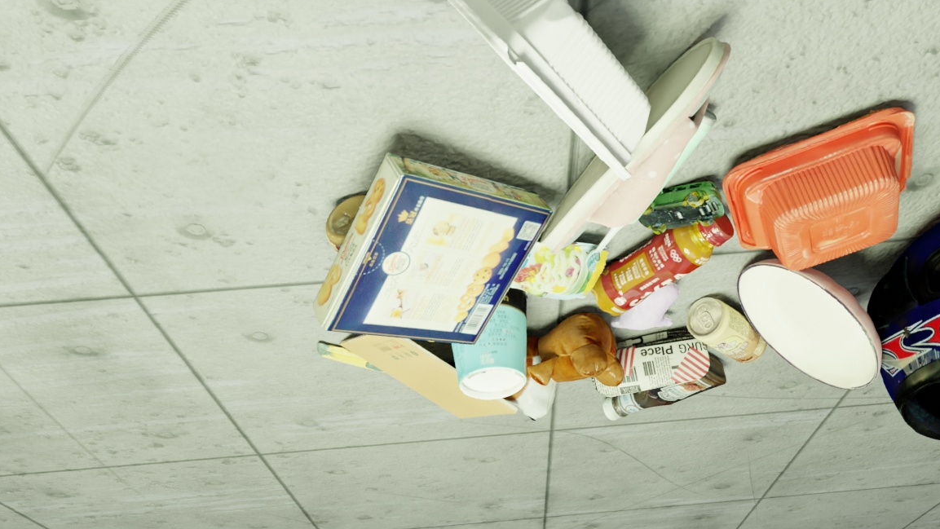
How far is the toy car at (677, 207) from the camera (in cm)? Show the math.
Endpoints: (639, 220), (724, 203)
Actual size ≈ 9.1 cm
Size in pixels = √((724 − 639)² + (220 − 203)²) = 87 px
Focal length ≈ 750 px
Distance from the camera = focal length × actual size / size in pixels = 750 × 9.1 / 87 = 78.4 cm
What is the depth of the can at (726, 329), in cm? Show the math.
Endpoints: (690, 306), (761, 355)
Actual size ≈ 11.4 cm
Size in pixels = √((761 − 690)² + (355 − 306)²) = 86 px
Distance from the camera = focal length × actual size / size in pixels = 750 × 11.4 / 86 = 99.4 cm
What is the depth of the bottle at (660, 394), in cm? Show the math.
Endpoints: (605, 416), (723, 366)
Actual size ≈ 19.4 cm
Size in pixels = √((723 − 605)² + (416 − 366)²) = 128 px
Distance from the camera = focal length × actual size / size in pixels = 750 × 19.4 / 128 = 113.7 cm
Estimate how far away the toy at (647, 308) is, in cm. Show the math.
Endpoints: (612, 327), (677, 284)
Actual size ≈ 9.7 cm
Size in pixels = √((677 − 612)² + (327 − 284)²) = 78 px
Distance from the camera = focal length × actual size / size in pixels = 750 × 9.7 / 78 = 93.3 cm
